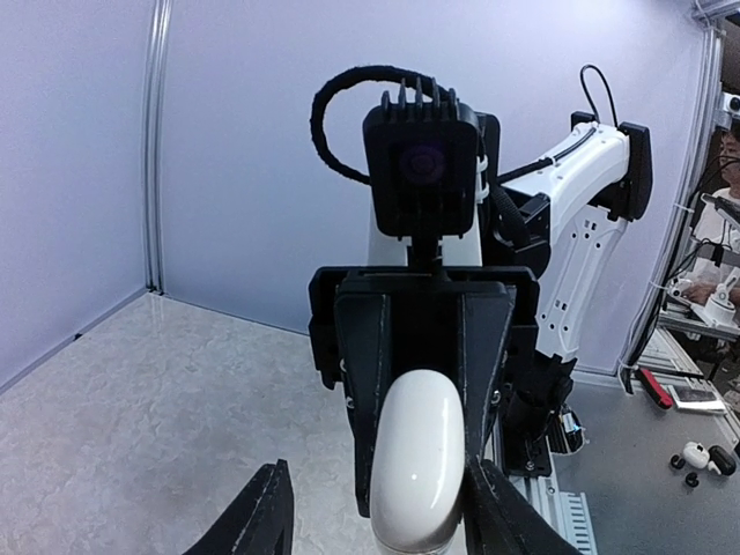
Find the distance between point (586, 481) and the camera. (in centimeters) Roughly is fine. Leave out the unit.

46

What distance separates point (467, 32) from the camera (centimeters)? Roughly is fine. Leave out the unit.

57

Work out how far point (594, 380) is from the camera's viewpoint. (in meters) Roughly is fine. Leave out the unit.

0.69

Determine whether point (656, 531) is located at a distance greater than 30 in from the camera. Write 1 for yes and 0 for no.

0

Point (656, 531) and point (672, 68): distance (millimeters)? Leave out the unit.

717

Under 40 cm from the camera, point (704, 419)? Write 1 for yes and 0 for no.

0

